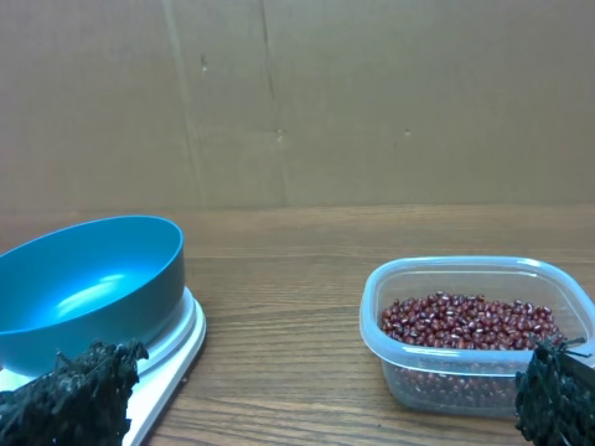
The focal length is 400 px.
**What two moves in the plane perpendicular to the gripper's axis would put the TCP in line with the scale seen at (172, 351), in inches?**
5.2 inches left / 6.4 inches down.

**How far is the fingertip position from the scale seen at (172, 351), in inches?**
Approximately 10.9 inches.

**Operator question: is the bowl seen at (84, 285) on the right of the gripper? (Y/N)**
N.

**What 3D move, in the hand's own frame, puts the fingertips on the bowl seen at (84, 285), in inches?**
9.5 inches left / 5.8 inches down / 9.9 inches forward.

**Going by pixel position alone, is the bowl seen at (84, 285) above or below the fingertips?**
Above.

